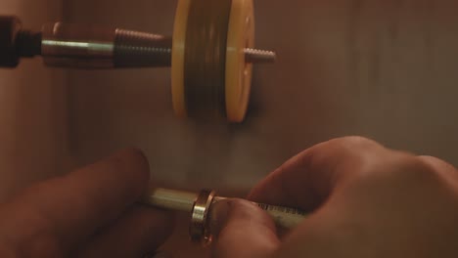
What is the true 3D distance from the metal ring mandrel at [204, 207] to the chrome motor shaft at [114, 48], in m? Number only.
0.077

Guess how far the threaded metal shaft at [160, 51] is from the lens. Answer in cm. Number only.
34.0

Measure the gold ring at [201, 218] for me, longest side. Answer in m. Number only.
0.022

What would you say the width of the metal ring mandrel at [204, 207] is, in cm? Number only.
2.3

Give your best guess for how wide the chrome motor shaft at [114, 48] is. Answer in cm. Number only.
1.6

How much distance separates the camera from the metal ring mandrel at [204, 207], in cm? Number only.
35.1

